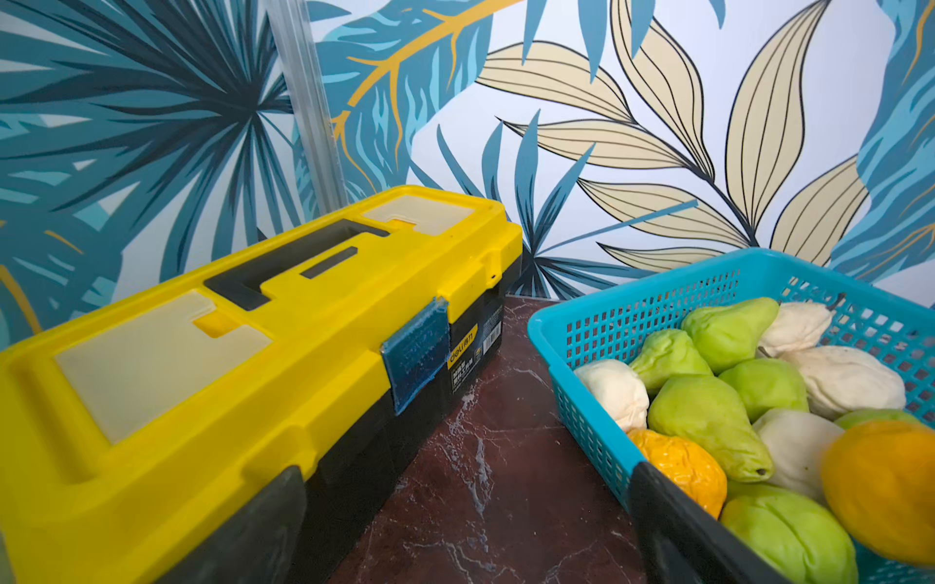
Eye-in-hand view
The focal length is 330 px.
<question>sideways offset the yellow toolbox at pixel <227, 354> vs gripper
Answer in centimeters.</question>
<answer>Left by 12 cm.</answer>
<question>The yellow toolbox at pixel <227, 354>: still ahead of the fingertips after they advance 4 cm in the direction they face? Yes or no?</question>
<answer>Yes.</answer>
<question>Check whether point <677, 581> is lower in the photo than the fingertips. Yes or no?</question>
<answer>Yes.</answer>
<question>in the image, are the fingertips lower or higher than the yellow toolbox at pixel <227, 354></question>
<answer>Lower.</answer>
